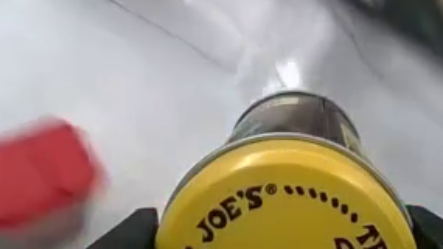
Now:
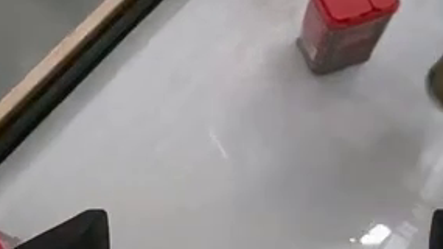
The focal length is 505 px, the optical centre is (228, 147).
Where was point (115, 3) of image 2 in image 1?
out of view
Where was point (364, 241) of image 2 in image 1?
out of view
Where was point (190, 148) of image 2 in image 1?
out of view
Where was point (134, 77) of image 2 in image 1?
out of view
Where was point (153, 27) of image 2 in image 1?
out of view
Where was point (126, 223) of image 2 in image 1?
out of view
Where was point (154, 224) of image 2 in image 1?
out of view
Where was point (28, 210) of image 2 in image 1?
out of view
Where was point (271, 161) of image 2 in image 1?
out of view
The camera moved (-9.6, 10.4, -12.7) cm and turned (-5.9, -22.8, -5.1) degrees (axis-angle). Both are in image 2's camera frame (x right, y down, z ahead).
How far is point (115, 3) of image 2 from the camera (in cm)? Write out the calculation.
In image 1: out of view, so can't triangulate
Depth by eye ≈ 47.9 cm
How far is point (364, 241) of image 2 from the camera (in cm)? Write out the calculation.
In image 1: out of view, so can't triangulate
Depth by eye ≈ 41.7 cm
